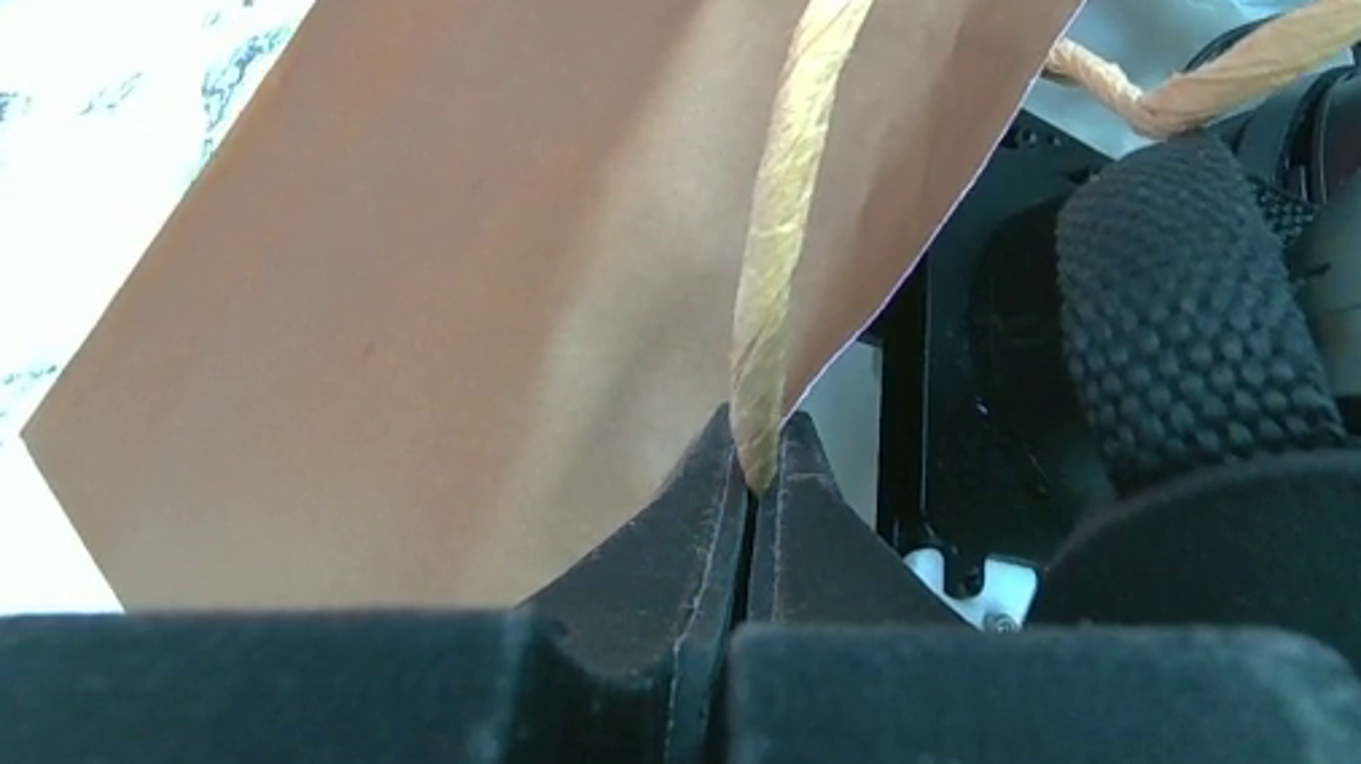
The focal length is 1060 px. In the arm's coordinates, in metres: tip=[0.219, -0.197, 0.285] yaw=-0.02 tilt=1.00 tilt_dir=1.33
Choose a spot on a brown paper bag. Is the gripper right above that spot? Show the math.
Brown paper bag: pixel (415, 348)
Going straight down, the gripper lands at: (570, 407)
Offset right in the picture ≈ -0.049 m
Offset up in the picture ≈ 0.014 m
Picture right, in the arm's axes = (cos(yaw), sin(yaw)) = (cos(-0.02), sin(-0.02)) = (1.000, -0.020)
Picture up, in the arm's axes = (-sin(yaw), cos(yaw)) = (0.020, 1.000)
Move = offset right × picture right + offset up × picture up = -0.049 × (1.000, -0.020) + 0.014 × (0.020, 1.000) = (-0.049, 0.015) m
Target = tip + move = (0.219, -0.197) + (-0.049, 0.015) = (0.170, -0.182) m
Length of the move = √((-0.049)² + 0.015²) = 0.051 m
Lined up (within 0.02 m)? 0.051 ≥ 0.02, so no
